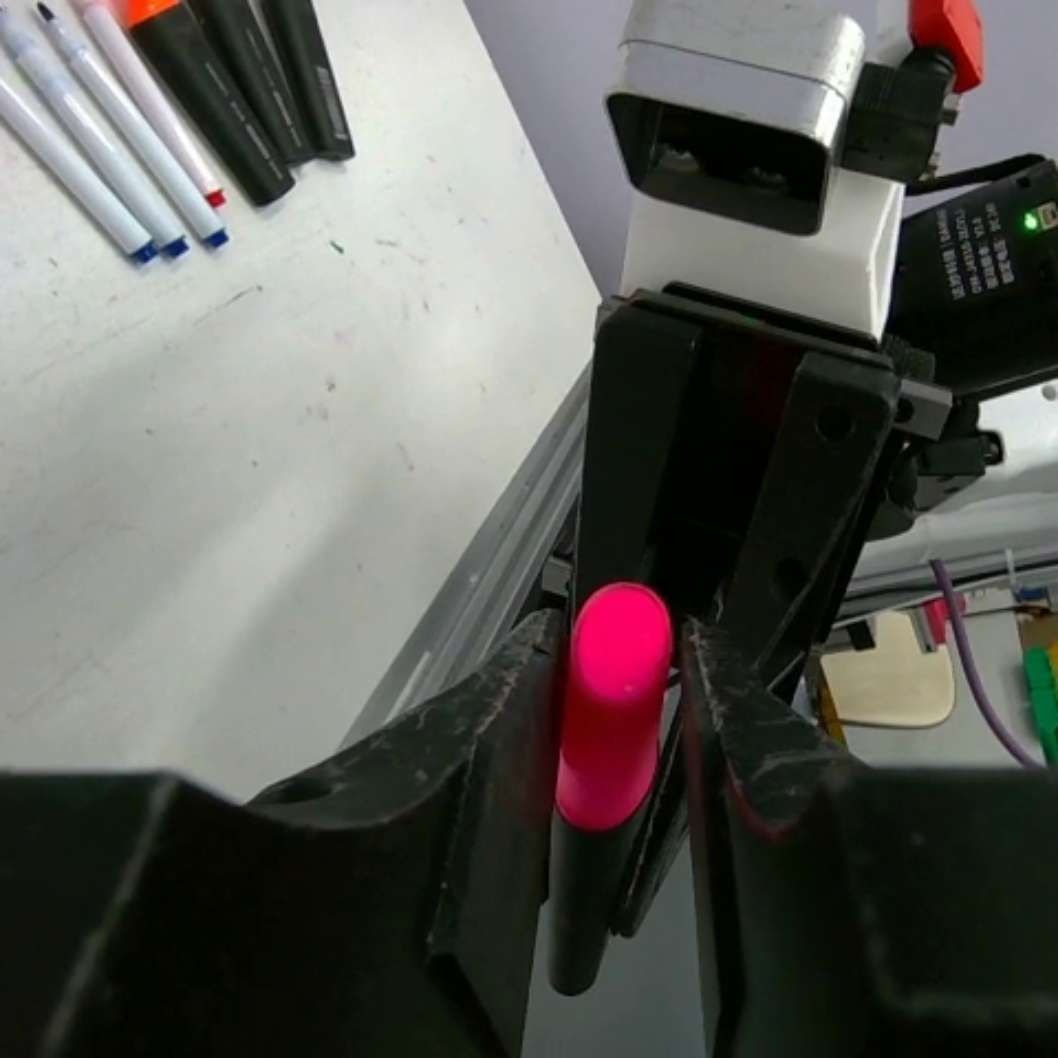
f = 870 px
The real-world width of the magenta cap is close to 1.5 cm.
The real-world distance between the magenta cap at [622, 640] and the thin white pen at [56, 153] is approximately 27.6 cm.
